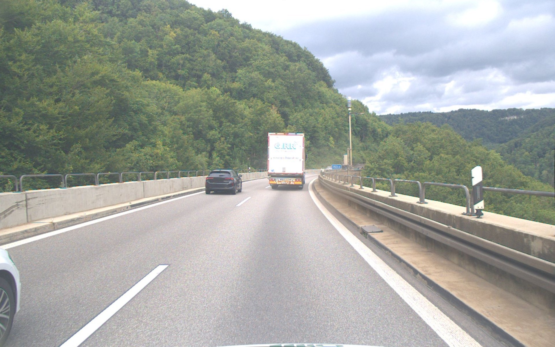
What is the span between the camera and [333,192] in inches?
1004

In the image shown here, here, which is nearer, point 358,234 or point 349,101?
point 358,234

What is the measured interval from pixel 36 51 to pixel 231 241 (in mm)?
17854

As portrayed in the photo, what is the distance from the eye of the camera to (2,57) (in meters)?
17.1

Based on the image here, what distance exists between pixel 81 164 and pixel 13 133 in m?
2.84

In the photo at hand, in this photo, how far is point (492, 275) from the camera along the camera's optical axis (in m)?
5.87

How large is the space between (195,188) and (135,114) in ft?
25.3

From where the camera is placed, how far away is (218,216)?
14846mm

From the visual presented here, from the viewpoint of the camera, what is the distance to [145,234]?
10712 mm

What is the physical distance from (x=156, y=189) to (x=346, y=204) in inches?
382

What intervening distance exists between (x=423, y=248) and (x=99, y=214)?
10057 millimetres

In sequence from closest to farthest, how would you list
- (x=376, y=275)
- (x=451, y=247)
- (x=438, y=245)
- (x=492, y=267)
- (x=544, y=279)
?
1. (x=544, y=279)
2. (x=492, y=267)
3. (x=376, y=275)
4. (x=451, y=247)
5. (x=438, y=245)

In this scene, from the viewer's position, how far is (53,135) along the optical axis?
17.7m

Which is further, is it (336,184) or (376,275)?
(336,184)

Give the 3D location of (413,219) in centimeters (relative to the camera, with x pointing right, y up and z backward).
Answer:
(253, -90, -898)

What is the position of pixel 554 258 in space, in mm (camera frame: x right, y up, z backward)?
(2635, -814, -4519)

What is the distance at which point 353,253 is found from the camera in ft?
28.5

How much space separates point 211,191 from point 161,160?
8634 millimetres

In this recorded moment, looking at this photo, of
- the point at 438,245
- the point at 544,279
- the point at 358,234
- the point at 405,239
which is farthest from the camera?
the point at 358,234

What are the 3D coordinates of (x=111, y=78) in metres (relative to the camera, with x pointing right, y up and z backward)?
(-9.07, 4.65, -24.81)

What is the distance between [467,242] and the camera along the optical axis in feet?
20.7

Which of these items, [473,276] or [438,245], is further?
[438,245]

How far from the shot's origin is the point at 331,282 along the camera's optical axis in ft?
20.8
